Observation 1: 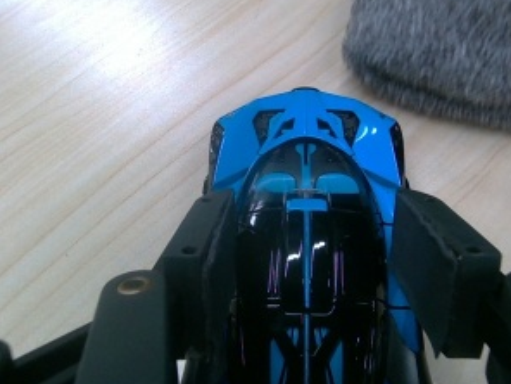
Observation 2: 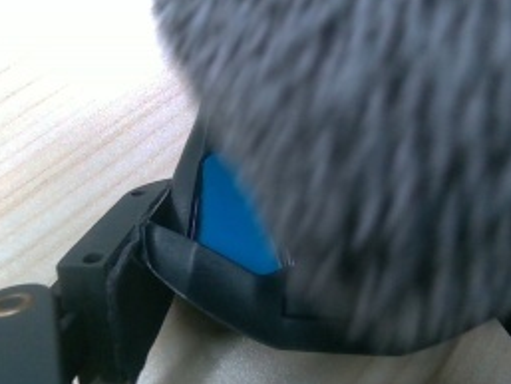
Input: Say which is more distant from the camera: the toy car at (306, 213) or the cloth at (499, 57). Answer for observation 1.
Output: The cloth
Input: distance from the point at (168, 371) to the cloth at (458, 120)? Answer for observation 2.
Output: 80 mm
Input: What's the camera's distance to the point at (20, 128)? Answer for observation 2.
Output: 132 mm
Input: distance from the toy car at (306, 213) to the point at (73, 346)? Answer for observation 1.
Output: 54 mm
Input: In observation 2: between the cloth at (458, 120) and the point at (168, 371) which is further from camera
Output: The point at (168, 371)
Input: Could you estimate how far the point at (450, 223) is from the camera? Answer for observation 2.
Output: 50 mm
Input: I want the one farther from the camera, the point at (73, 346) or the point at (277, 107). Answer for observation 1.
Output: The point at (277, 107)
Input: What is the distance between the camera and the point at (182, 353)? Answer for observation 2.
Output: 98 mm
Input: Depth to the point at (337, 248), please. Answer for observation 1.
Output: 86 mm
